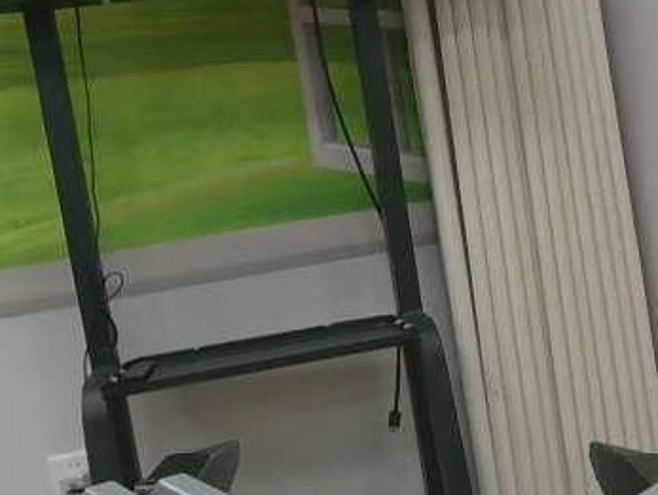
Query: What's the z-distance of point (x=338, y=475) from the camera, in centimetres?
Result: 141.9 cm
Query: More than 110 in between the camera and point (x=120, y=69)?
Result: No
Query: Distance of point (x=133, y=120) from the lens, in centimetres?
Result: 135.0 cm
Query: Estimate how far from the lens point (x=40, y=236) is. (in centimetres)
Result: 132.7 cm
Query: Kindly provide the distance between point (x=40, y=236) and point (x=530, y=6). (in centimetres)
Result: 94.5 cm
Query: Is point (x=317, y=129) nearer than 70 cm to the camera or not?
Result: No
